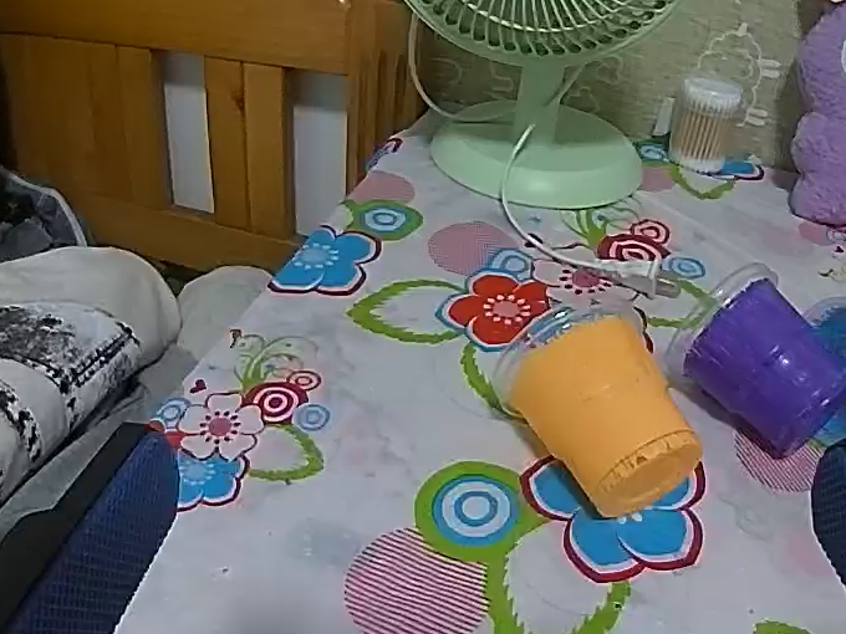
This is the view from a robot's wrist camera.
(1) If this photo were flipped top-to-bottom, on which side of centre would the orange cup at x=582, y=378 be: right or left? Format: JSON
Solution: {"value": "right"}
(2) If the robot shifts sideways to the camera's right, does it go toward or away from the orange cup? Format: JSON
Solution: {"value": "toward"}
